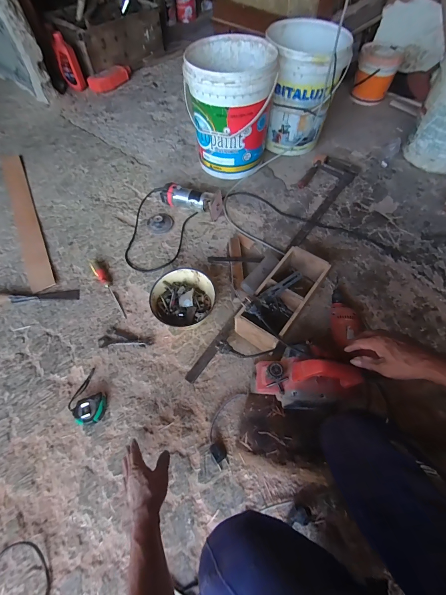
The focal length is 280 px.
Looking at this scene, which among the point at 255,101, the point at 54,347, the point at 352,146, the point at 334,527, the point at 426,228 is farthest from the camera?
the point at 352,146

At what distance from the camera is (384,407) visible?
66.2 centimetres

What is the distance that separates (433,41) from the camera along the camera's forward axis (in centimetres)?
146.9

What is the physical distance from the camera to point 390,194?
1.11 m

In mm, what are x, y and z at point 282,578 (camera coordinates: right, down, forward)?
(68, 325, 329)

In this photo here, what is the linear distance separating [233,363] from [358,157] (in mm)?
1050

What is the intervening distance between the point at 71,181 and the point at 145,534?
1187 millimetres

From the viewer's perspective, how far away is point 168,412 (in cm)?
72.4

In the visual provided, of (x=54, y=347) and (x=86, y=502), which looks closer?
(x=86, y=502)

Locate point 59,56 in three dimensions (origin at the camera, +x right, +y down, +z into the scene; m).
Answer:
(-0.798, -1.172, 1.387)

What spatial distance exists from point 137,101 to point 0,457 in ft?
5.24

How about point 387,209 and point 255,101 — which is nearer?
point 255,101

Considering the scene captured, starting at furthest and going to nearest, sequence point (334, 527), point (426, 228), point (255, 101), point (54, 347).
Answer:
1. point (426, 228)
2. point (255, 101)
3. point (54, 347)
4. point (334, 527)

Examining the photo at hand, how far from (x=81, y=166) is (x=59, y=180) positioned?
0.11 meters

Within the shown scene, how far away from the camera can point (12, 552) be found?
1.879 ft

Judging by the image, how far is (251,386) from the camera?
740mm

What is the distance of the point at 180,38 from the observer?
196.9 cm

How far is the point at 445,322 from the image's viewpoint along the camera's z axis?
83.2 centimetres

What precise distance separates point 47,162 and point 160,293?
2.836ft

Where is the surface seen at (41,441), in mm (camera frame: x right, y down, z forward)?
(-431, 342, 678)

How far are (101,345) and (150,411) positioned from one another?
238 millimetres

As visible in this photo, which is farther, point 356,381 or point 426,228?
point 426,228

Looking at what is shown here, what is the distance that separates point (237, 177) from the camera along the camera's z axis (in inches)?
45.05
